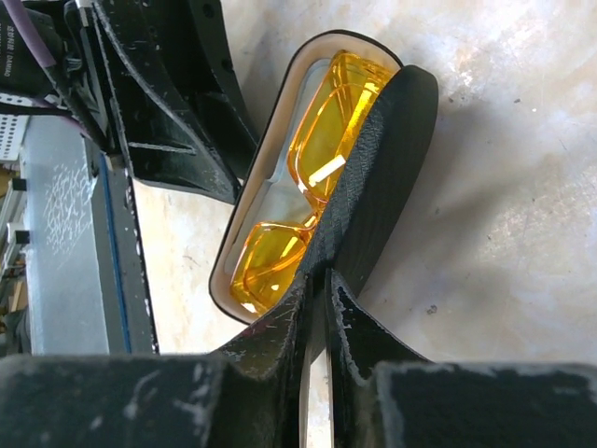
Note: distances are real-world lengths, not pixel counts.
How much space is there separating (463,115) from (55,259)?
2.337 feet

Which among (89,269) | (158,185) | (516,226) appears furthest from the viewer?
(89,269)

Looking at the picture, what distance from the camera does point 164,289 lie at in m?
0.391

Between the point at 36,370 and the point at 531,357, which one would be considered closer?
the point at 36,370

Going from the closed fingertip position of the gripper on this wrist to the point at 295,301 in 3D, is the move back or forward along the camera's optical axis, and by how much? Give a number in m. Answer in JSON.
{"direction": "back", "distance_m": 0.035}

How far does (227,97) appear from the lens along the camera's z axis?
0.233 m

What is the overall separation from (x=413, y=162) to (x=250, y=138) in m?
0.104

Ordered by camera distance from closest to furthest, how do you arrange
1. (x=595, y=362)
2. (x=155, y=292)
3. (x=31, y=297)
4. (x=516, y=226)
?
(x=595, y=362) → (x=516, y=226) → (x=155, y=292) → (x=31, y=297)

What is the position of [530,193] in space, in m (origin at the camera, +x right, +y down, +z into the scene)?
(0.088, -0.012, 0.146)

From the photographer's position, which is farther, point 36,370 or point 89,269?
point 89,269

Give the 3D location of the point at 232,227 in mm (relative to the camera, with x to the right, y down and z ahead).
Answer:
(-33, 2, 211)

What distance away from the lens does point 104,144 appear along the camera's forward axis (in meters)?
0.250

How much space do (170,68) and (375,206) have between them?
14.8 centimetres

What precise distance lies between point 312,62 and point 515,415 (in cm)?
16.9

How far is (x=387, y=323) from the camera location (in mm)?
196

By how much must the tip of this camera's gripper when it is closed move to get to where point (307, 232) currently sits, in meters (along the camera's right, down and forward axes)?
(-0.003, -0.017, 0.047)

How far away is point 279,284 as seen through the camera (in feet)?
0.679

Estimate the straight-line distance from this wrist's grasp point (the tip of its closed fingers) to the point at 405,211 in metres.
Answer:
0.066

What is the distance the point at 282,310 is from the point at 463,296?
3.78 inches

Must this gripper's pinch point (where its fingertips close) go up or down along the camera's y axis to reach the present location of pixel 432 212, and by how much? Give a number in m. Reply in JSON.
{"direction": "up", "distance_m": 0.027}

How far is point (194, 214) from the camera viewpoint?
0.349 metres

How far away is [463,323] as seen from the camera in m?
0.166

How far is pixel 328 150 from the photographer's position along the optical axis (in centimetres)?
17.7

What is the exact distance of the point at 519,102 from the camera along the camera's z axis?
0.150 m

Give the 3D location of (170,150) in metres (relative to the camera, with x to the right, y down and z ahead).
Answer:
(-0.069, -0.040, 0.226)

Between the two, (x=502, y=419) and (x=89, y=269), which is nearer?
(x=502, y=419)

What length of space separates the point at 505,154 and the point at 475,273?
0.162 feet
